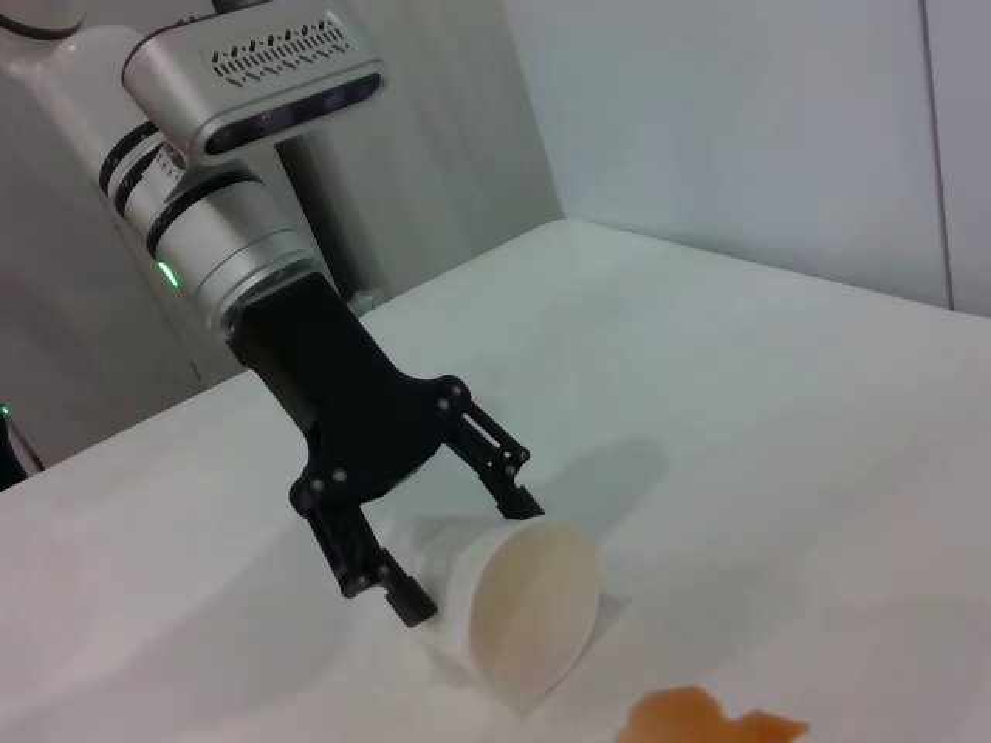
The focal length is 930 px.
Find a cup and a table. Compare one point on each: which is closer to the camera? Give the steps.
Cup: pixel (519, 612), depth ≈ 38.4 cm
Table: pixel (745, 404), depth ≈ 54.2 cm
Comparison: 38.4 < 54.2
Closer: cup
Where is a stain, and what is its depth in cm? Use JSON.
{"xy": [711, 717], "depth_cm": 36.3}
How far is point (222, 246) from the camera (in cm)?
35.9
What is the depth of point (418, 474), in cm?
57.8
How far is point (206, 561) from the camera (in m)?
0.560
